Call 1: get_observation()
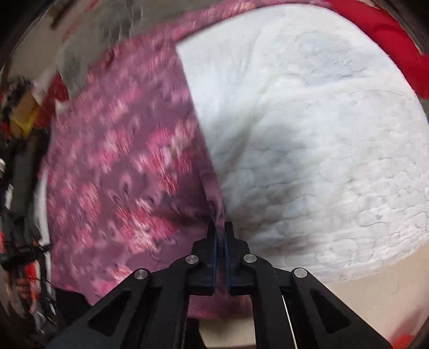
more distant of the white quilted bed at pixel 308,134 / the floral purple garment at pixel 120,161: floral purple garment
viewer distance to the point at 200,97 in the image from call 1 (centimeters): 14
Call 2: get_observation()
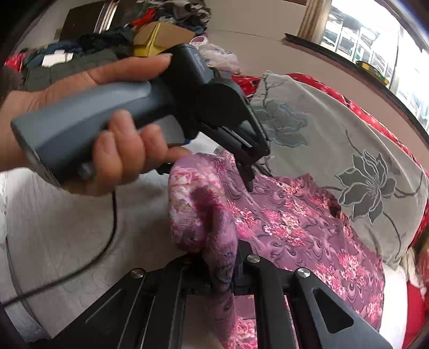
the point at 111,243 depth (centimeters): 14
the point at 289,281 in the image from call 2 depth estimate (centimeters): 7
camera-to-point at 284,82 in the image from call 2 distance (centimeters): 31
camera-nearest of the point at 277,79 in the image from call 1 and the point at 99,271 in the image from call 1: point at 277,79 in the image from call 1
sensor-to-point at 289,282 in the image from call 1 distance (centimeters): 6
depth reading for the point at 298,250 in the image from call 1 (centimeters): 11
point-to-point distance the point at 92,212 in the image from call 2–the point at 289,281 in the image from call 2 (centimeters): 20
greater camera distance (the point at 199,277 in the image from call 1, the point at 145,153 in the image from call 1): point at 145,153 in the image from call 1
